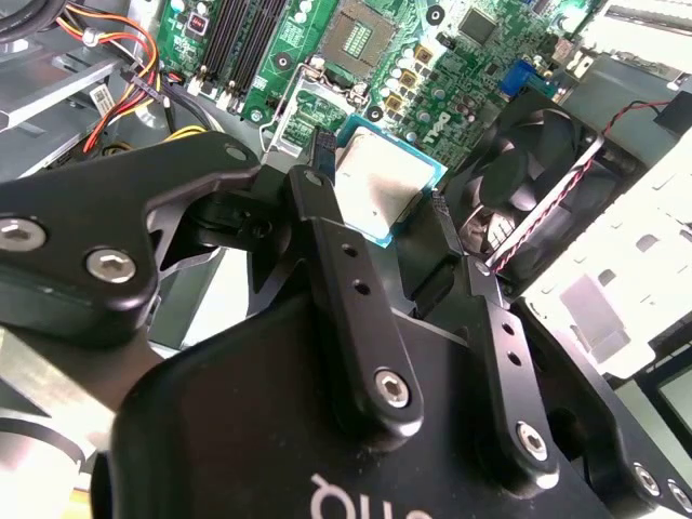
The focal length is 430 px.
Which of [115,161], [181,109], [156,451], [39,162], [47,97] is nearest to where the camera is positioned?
[156,451]

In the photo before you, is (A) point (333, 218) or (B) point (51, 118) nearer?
(A) point (333, 218)

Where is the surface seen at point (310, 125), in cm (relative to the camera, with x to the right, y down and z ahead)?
(-2.5, -9.9, 32.1)

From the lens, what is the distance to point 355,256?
92mm

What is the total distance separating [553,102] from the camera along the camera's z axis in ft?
0.768

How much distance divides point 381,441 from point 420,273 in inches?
3.23

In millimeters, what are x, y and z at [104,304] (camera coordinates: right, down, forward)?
(-34, 7, 61)

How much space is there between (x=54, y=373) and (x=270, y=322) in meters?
0.033

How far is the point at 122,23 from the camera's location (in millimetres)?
269

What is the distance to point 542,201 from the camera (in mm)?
199

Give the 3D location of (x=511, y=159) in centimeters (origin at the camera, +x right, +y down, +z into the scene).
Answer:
(9.4, -5.5, 23.9)

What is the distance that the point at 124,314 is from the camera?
63 millimetres

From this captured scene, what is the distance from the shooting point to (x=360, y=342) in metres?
0.071

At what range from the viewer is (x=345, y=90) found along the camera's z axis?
302mm

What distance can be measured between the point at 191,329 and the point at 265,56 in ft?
0.615

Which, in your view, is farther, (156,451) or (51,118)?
(51,118)

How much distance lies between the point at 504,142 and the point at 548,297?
10.9cm

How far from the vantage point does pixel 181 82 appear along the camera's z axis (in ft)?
0.954

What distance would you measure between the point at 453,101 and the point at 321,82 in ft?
0.319

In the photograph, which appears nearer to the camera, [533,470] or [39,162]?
[533,470]

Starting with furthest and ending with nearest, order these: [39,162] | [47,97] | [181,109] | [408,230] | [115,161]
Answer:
[181,109] > [39,162] > [47,97] > [408,230] > [115,161]

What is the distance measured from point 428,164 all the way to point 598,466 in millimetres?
100

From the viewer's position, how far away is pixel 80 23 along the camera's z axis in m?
0.260
